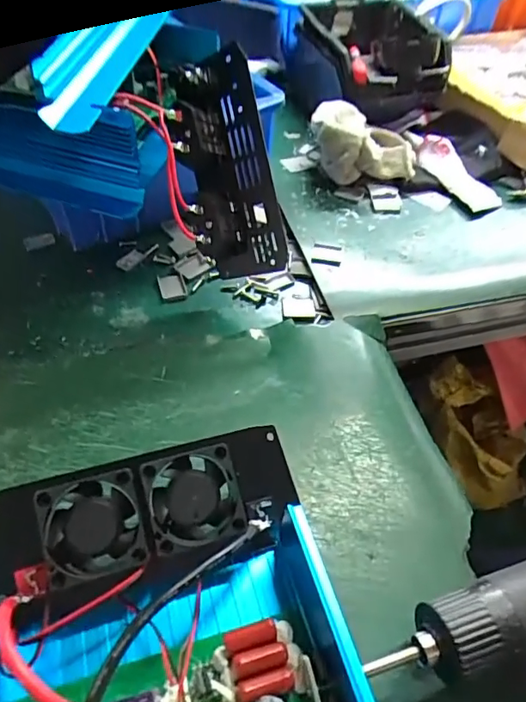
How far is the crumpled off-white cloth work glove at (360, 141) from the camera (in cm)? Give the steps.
Edges: (315, 143), (410, 143)
Actual size ≈ 8.5 cm
Apparent size = 410 - 315 = 95 px
Focal length ≈ 520 px
Depth = focal length · actual size / apparent size = 520 · 8.5 / 95 = 46.5 cm
